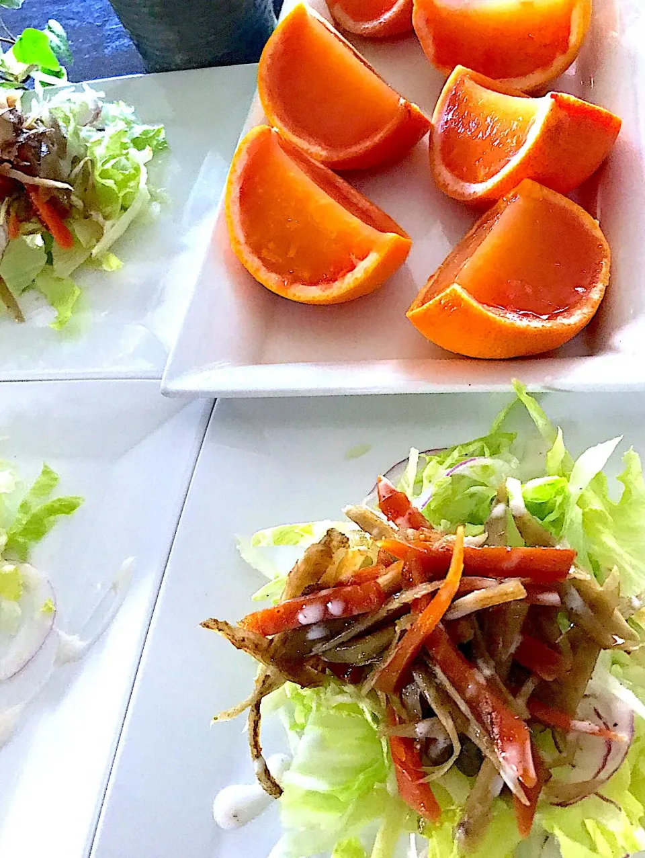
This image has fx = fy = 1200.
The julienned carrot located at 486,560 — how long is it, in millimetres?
50 millimetres.
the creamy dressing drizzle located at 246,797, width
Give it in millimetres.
11 millimetres.
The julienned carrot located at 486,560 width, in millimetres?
8 millimetres.
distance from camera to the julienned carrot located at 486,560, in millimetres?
314 millimetres.
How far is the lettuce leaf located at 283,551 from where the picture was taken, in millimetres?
380 millimetres.
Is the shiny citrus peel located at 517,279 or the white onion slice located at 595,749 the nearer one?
The white onion slice.
